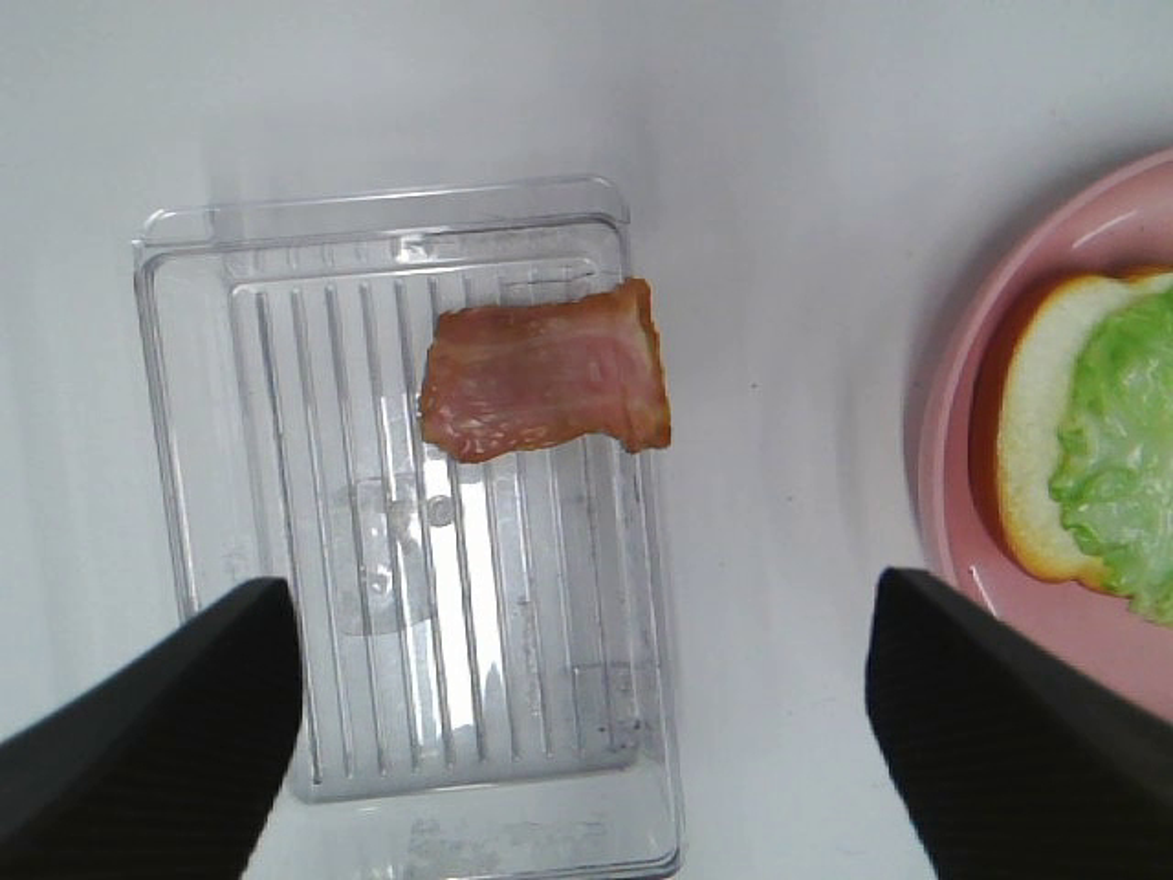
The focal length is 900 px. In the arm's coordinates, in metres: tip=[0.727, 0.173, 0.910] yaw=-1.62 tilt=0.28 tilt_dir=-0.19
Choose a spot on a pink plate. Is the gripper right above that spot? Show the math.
Pink plate: at (1113, 228)
Going straight down, the gripper lands at: (551, 450)
Error right in the picture ≈ 0.179 m
Error up in the picture ≈ 0.074 m
Picture right, in the arm's axes = (cos(yaw), sin(yaw)) = (cos(-1.62), sin(-1.62)) = (-0.049, -0.999)
Picture up, in the arm's axes = (-sin(yaw), cos(yaw)) = (0.999, -0.049)
Move = error right * picture right + error up * picture up = 0.179 * (-0.049, -0.999) + 0.074 * (0.999, -0.049) = (0.065, -0.182) m
Target = tip + move = (0.727, 0.173) + (0.065, -0.182) = (0.792, -0.009) m
Distance to move = sqrt(0.065^2 + (-0.182)^2) = 0.193 m
Lined up (within 0.02 m)? 0.193 >= 0.02, so no
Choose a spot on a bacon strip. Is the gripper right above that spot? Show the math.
Bacon strip: at (523, 376)
Going straight down, the gripper lands at: (551, 450)
Error right in the picture ≈ -0.009 m
Error up in the picture ≈ 0.024 m
Picture right, in the arm's axes = (cos(yaw), sin(yaw)) = (cos(-1.62), sin(-1.62)) = (-0.049, -0.999)
Picture up, in the arm's axes = (-sin(yaw), cos(yaw)) = (0.999, -0.049)
Move = error right * picture right + error up * picture up = -0.009 * (-0.049, -0.999) + 0.024 * (0.999, -0.049) = (0.024, 0.008) m
Target = tip + move = (0.727, 0.173) + (0.024, 0.008) = (0.751, 0.181) m
Distance to move = sqrt(0.024^2 + 0.008^2) = 0.025 m
Lined up (within 0.02 m)? 0.025 >= 0.02, so no
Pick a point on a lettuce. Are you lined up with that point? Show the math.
Lettuce: at (1109, 484)
Going straight down, the gripper lands at: (551, 450)
Error right in the picture ≈ 0.168 m
Error up in the picture ≈ -0.005 m
Picture right, in the arm's axes = (cos(yaw), sin(yaw)) = (cos(-1.62), sin(-1.62)) = (-0.049, -0.999)
Picture up, in the arm's axes = (-sin(yaw), cos(yaw)) = (0.999, -0.049)
Move = error right * picture right + error up * picture up = 0.168 * (-0.049, -0.999) + (-0.005) * (0.999, -0.049) = (-0.013, -0.168) m
Target = tip + move = (0.727, 0.173) + (-0.013, -0.168) = (0.714, 0.005) m
Distance to move = sqrt((-0.013)^2 + (-0.168)^2) = 0.169 m
Lined up (within 0.02 m)? 0.169 >= 0.02, so no
